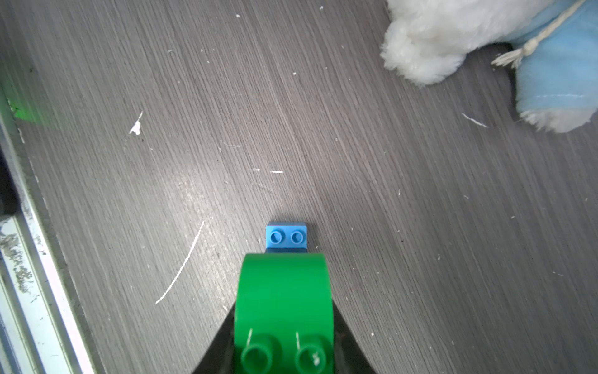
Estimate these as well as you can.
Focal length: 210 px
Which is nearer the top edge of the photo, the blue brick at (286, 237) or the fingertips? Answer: the blue brick at (286, 237)
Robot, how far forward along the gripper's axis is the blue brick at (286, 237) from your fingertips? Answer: 63 millimetres
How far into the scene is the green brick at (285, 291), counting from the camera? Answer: 71 millimetres
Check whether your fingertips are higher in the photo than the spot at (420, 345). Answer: yes
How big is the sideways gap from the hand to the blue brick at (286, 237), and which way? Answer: 3 millimetres left
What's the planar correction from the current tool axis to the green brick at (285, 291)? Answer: 2 millimetres left, 27 millimetres up
